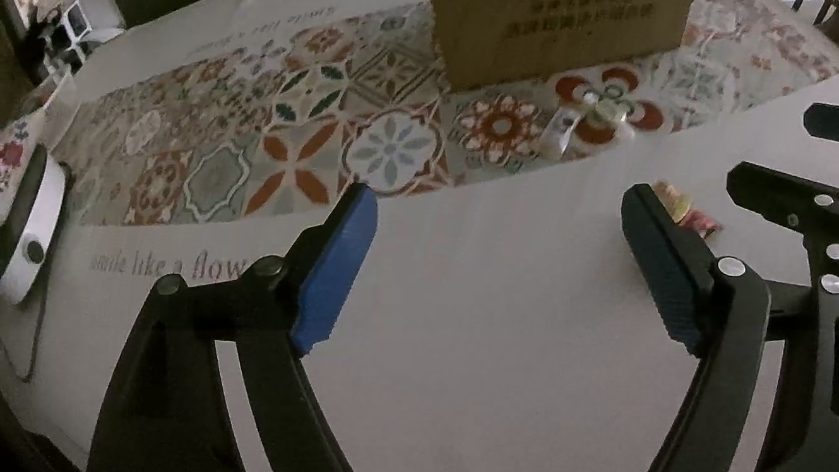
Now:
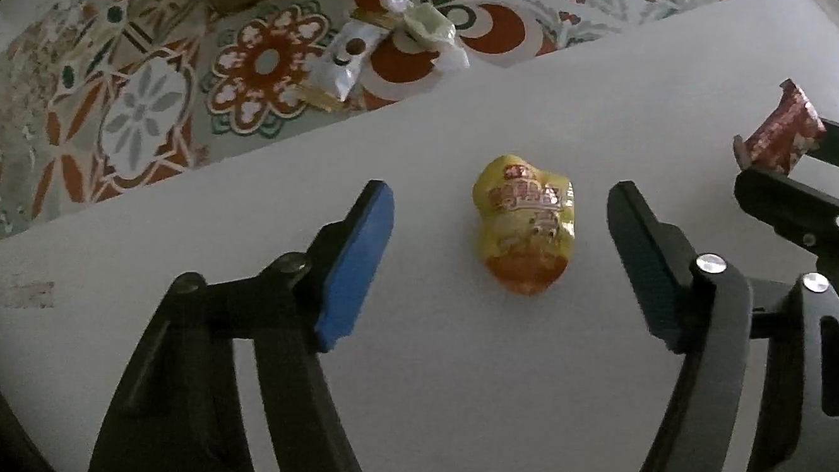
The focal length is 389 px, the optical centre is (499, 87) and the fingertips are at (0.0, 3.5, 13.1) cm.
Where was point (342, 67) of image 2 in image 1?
[562, 134]
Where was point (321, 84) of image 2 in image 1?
[549, 142]
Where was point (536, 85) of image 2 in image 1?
[670, 151]
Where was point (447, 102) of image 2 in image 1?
[623, 157]
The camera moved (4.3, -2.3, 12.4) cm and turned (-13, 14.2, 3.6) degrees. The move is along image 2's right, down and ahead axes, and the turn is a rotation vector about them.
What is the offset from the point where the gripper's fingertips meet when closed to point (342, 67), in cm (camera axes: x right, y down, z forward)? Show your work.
Same point in image 1: (562, 134)
Lens distortion: too large to triangulate
Depth by eye ≈ 15.7 cm
Right of the camera ≈ -6.7 cm
Down from the camera ≈ -0.8 cm
Offset = (right, down, depth) − fingertips = (-6.7, -0.8, 15.7) − (0.0, 3.5, 13.1) = (-6.7, -4.3, 2.6) cm
Would closing now pinch that exact spot? no
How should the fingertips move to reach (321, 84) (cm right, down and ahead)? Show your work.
Same point in image 1: (549, 142)
Lens distortion: too large to triangulate
Depth by eye ≈ 15.4 cm
Right of the camera ≈ -7.6 cm
Down from the camera ≈ -0.1 cm
Offset = (right, down, depth) − fingertips = (-7.6, -0.1, 15.4) − (0.0, 3.5, 13.1) = (-7.6, -3.6, 2.3) cm
Would closing now pinch that exact spot? no
